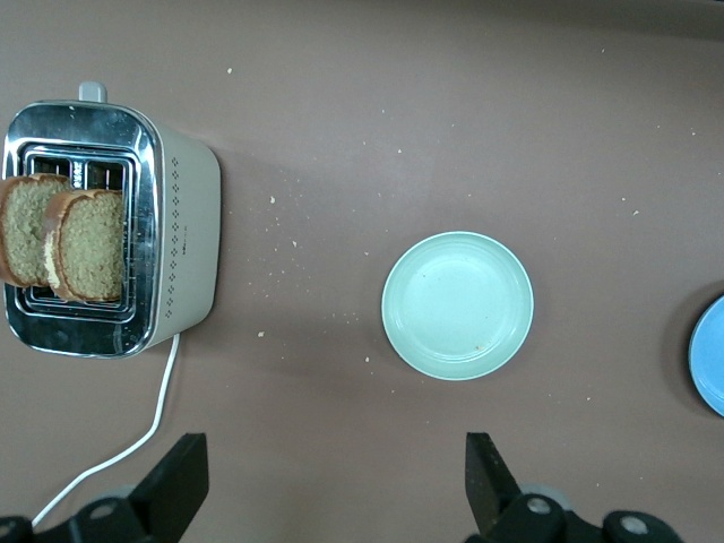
Q: Horizontal alignment with the slices at pixel [62, 243] requires moving which way, left or right?
A: left
Q: From the tips of the fingers, how far forward along the approach axis is the slices at pixel [62, 243], in mm?
A: ~218 mm
Q: How far up or down in the gripper frame must the TCP shift to be aligned with the slices at pixel [62, 243], in mm?
A: up: 71 mm
